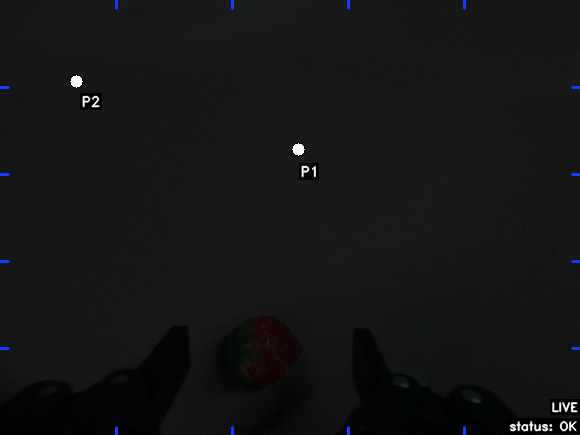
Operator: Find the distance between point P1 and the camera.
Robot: The z-distance from the camera to point P1 is 236 mm.
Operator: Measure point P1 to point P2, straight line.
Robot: Point P1 and point P2 are 150 mm apart.
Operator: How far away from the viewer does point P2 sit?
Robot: The distance from the camera to point P2 is 225 mm.
